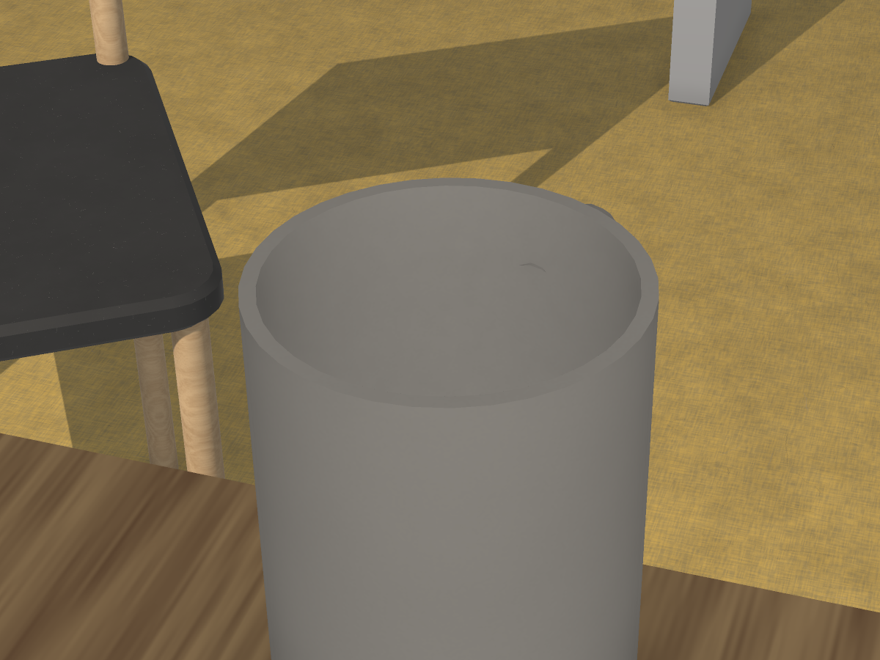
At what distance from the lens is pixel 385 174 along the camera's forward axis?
238.6cm

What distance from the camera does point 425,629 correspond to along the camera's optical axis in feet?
1.04

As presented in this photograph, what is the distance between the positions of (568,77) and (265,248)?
230.8 centimetres

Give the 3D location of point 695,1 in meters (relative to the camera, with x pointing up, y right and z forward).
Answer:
(0.430, 0.335, 2.444)

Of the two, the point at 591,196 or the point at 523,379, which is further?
the point at 591,196

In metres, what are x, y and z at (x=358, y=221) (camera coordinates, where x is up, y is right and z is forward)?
(0.020, -0.015, 0.348)

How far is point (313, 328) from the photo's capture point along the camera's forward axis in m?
0.35

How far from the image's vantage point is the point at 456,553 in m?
0.31

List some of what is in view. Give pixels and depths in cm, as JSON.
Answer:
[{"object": "mug", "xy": [458, 477], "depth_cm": 29.9}]

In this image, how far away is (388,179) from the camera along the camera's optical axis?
237.7 centimetres

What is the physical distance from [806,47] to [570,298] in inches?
94.69

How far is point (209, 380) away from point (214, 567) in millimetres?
972

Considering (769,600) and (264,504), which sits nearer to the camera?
(264,504)

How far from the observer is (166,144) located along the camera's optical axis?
1.50m

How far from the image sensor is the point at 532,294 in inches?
14.07

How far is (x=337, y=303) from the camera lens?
0.35m

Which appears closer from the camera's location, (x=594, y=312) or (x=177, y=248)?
(x=594, y=312)

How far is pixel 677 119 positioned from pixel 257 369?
2.23 meters
